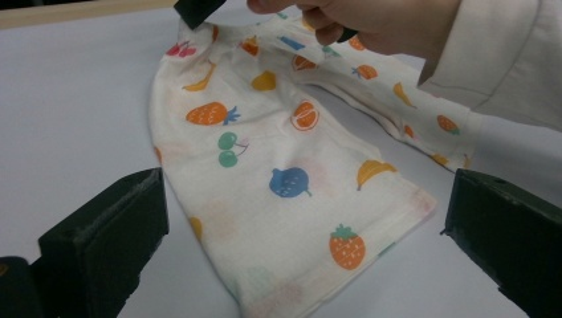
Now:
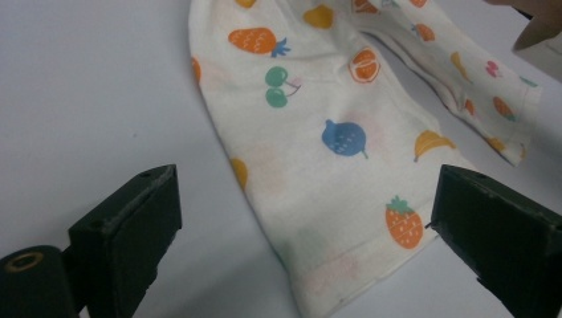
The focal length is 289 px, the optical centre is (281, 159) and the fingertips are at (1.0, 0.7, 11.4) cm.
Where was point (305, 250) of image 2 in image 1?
[252, 285]
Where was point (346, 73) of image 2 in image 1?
[289, 125]
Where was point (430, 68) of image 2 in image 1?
[370, 104]
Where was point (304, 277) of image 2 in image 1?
[250, 308]
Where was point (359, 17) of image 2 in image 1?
[300, 74]
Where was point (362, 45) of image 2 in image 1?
[301, 99]
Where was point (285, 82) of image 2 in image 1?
[235, 144]
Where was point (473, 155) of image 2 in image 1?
[415, 174]
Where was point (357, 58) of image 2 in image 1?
[297, 111]
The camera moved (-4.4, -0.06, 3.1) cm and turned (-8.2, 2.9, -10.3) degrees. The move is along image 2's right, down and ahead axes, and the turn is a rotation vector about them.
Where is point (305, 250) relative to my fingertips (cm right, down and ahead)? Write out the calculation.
Same point in image 1: (252, 285)
Lens distortion: small
Corrected for the turn = (252, 285) rotated by (8.2, -2.9, 10.3) degrees = (221, 231)
Disparity in x = 221 − 305 = -84 px
Pixels from centre = 221 − 281 = -60 px
Depth = (focal length × move right − pixels from centre × move ahead) / disparity = (289 × (-4.4) − (-60) × 3.1) / (-84) = (-1271.6 − (-186)) / (-84) = -1085.6 / (-84) = 12.9 cm
Right of the camera = (x − centre x) × depth / focal length = (305 − 281) × 12.9 / 289 = 1.1 cm
Down from the camera = (y − centre y) × depth / focal length = (250 − 159) × 12.9 / 289 = 4.1 cm
Offset = (right, down, depth) − fingertips = (1.1, 4.1, 12.9) − (1.0, 0.7, 11.4) = (0.1, 3.4, 1.5) cm
Would the fingertips close on that exact spot? no
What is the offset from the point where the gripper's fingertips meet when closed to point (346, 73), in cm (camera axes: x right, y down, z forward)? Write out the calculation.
Same point in image 1: (289, 125)
Lens distortion: small
Corrected for the turn = (289, 125) rotated by (8.2, -2.9, 10.3) degrees = (284, 83)
Disparity in x = 284 − 346 = -62 px
Pixels from centre = 284 − 281 = 3 px
Depth = (focal length × move right − pixels from centre × move ahead) / disparity = (289 × (-4.4) − 3 × 3.1) / (-62) = (-1271.6 − 9.3) / (-62) = -1280.9 / (-62) = 20.7 cm
Right of the camera = (x − centre x) × depth / focal length = (346 − 281) × 20.7 / 289 = 4.7 cm
Down from the camera = (y − centre y) × depth / focal length = (73 − 159) × 20.7 / 289 = -6.2 cm
Offset = (right, down, depth) − fingertips = (4.7, -6.2, 20.7) − (1.0, 0.7, 11.4) = (3.7, -6.9, 9.3) cm
Would the fingertips close on that exact spot? no
